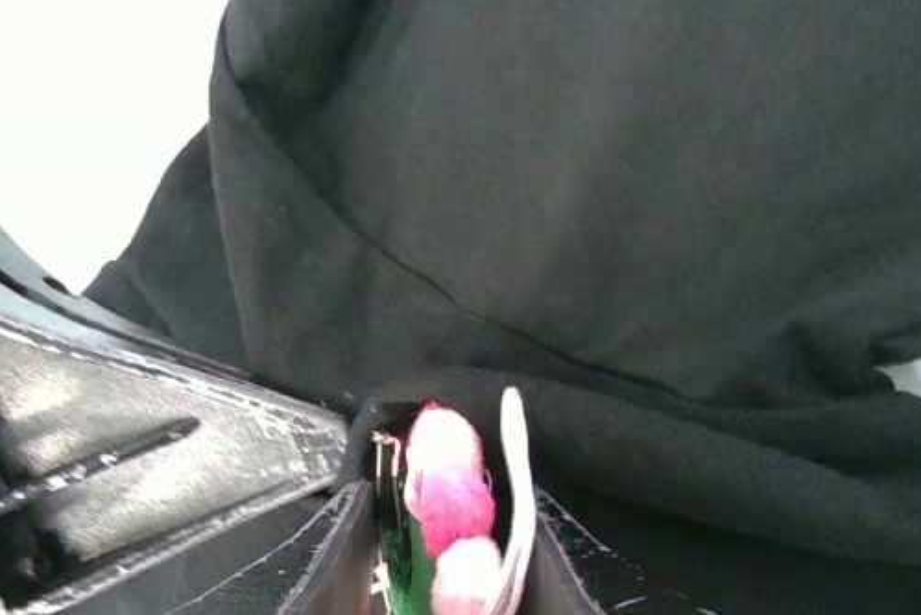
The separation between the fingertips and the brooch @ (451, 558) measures 0.020 m.
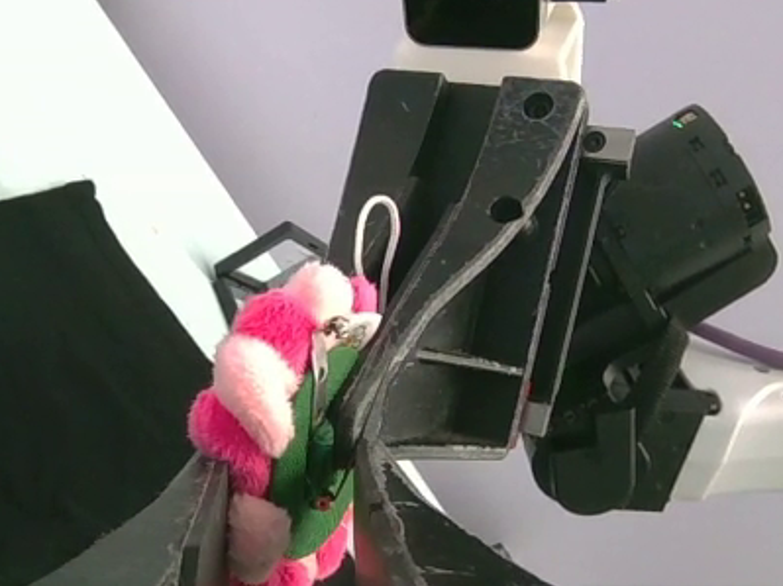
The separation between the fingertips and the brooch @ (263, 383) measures 0.028 m.
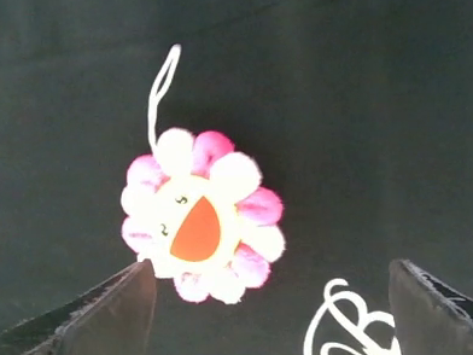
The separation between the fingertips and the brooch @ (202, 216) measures 0.036 m.
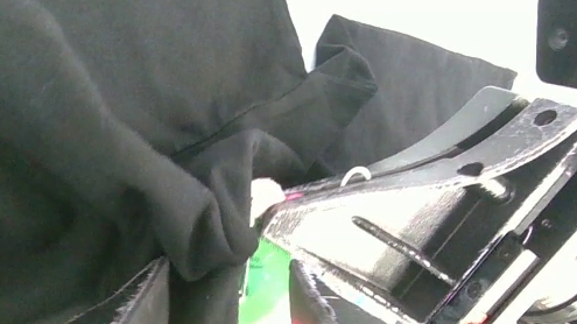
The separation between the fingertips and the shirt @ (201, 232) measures 0.019 m.
